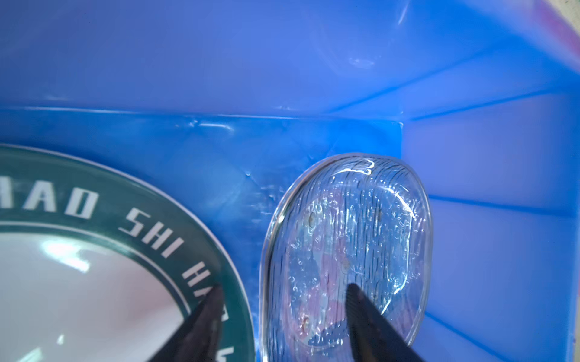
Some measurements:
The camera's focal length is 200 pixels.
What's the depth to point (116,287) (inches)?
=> Close to 3.3 in.
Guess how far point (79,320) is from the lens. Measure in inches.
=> Point (79,320) sits about 3.1 in away.
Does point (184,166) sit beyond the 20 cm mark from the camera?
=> no
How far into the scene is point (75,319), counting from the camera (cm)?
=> The depth is 7.7 cm.
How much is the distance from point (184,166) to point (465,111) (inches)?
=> It comes to 7.1 in.
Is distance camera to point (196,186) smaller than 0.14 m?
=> yes
